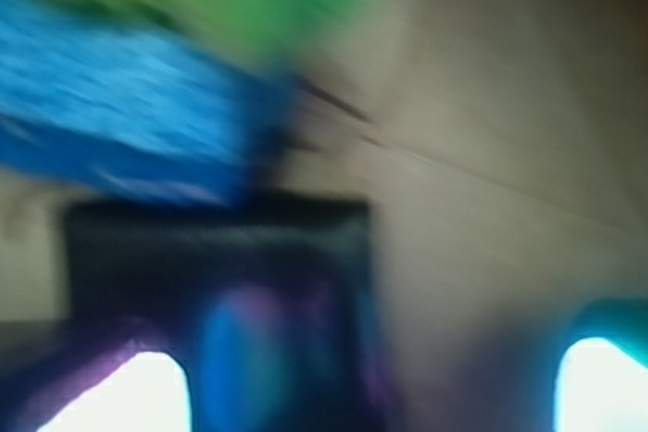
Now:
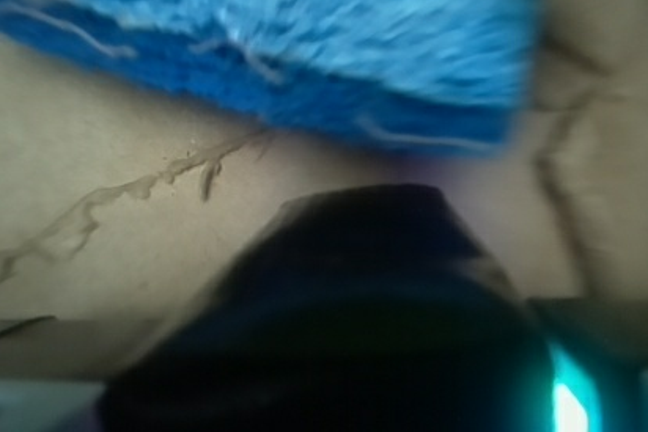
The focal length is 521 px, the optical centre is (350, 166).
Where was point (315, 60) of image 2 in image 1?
[50, 118]
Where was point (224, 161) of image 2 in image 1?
[20, 206]
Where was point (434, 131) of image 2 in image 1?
[156, 176]
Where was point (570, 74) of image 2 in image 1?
[334, 120]
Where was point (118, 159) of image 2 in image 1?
out of view
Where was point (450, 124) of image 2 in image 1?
[168, 171]
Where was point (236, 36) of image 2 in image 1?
out of view
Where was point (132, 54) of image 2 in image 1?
out of view
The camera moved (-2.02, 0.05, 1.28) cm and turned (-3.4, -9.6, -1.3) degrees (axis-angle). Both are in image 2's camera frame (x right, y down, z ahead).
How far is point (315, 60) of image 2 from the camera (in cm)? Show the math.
Same point in image 1: (50, 118)
Lens distortion: too large to triangulate
Estimated depth ≈ 4.8 cm
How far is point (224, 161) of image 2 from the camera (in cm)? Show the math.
Same point in image 1: (20, 206)
Lens distortion: too large to triangulate
Estimated depth ≈ 7.7 cm
